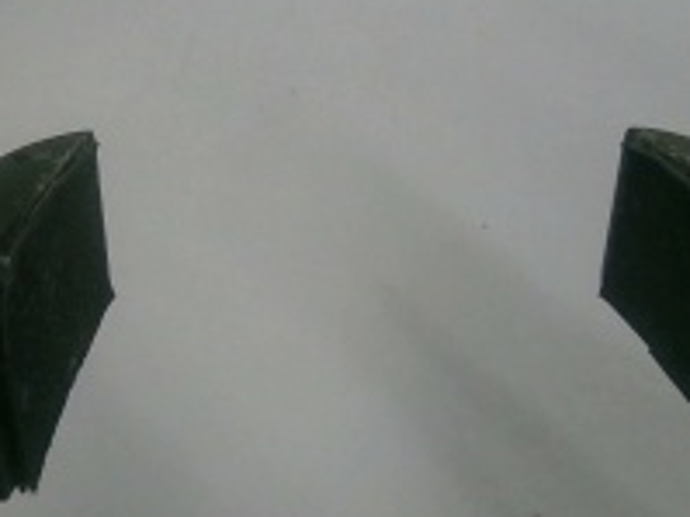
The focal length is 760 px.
Question: Quick check: how far is the spot at (230, 327) from the spot at (660, 314)?
[A] 211 mm
[B] 414 mm
[C] 55 mm
[D] 108 mm
Answer: [D]

Question: Depth estimate for the spot at (594, 407), please.
[A] 239 mm
[B] 156 mm
Answer: [B]

Question: Quick one: depth of the spot at (338, 293)?
[A] 125 mm
[B] 366 mm
[C] 256 mm
[D] 179 mm
Answer: [D]

Question: Which has the lower depth value, the spot at (452, 137) or the spot at (660, 189)?
[A] the spot at (660, 189)
[B] the spot at (452, 137)
Answer: [A]

